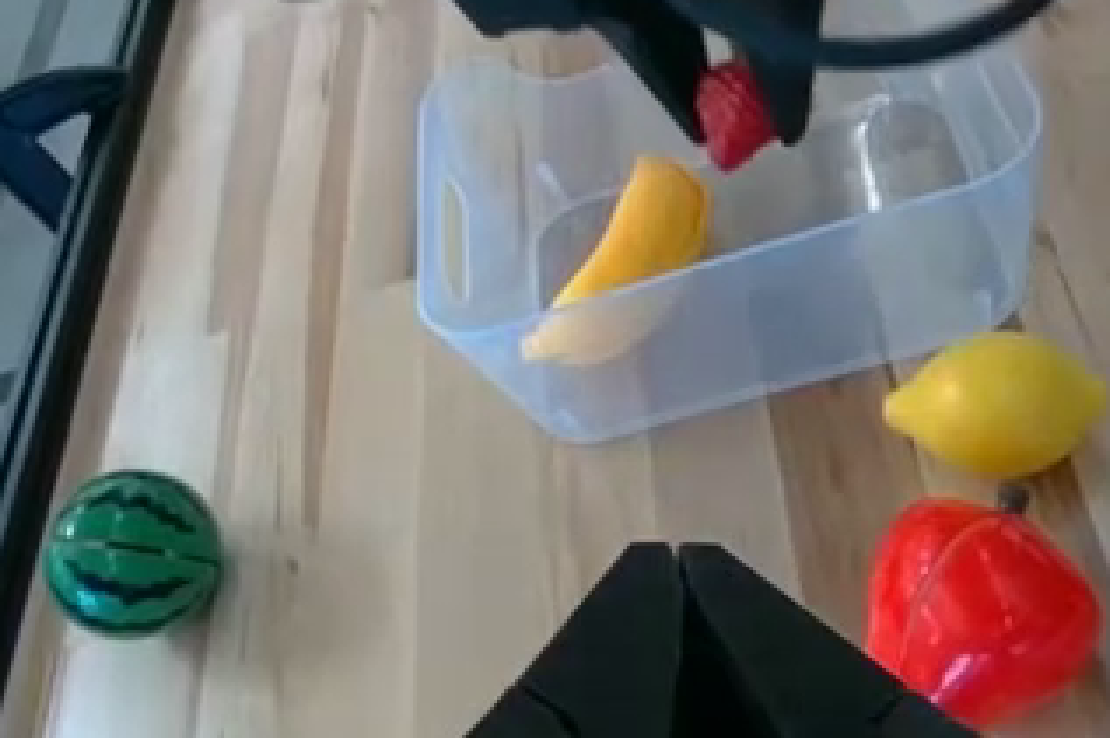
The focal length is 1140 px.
(1) width of the small watermelon at (134, 554)?
Solution: 0.060 m
(2) Let me know the depth of the small watermelon at (134, 554).
Solution: 0.401 m
(3) How far away does the yellow banana at (656, 232) sit from the point where this was shot?
Solution: 0.409 m
